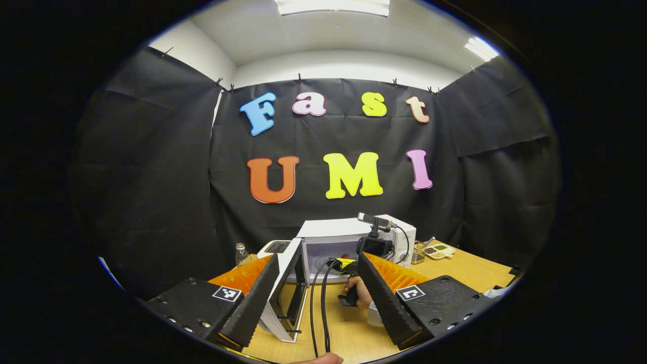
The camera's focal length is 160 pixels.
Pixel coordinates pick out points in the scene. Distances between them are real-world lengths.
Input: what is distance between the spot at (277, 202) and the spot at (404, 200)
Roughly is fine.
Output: 73 centimetres.
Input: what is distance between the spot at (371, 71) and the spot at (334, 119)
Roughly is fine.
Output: 69 centimetres.
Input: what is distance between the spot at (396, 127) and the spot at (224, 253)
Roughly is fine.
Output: 147 centimetres.
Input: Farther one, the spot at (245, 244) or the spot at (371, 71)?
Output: The spot at (371, 71).
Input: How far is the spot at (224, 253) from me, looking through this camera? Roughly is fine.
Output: 84 centimetres.
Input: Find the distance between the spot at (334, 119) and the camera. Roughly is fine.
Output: 91 centimetres.
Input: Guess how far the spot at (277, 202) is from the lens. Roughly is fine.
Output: 87 centimetres.
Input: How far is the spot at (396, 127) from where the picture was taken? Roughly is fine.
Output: 90 centimetres.
